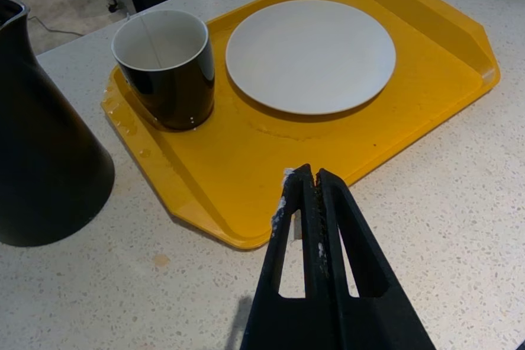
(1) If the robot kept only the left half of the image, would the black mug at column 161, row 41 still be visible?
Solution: yes
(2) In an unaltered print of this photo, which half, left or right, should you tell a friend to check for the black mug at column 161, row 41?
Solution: left
